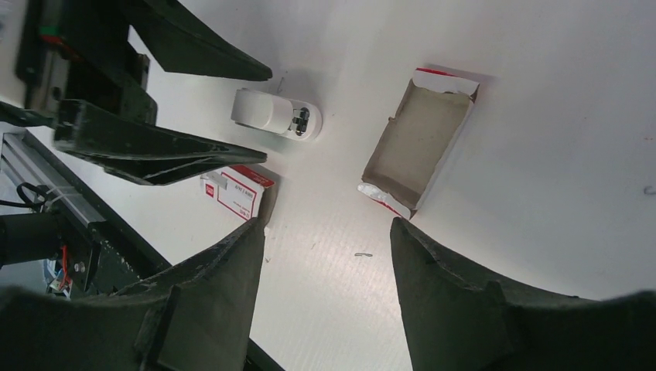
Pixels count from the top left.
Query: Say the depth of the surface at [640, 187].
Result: 141 millimetres
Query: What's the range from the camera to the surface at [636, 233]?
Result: 142 millimetres
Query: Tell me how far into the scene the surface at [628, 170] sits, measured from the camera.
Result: 143 millimetres
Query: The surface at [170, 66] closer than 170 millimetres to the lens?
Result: no
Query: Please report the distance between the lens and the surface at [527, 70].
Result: 163 millimetres
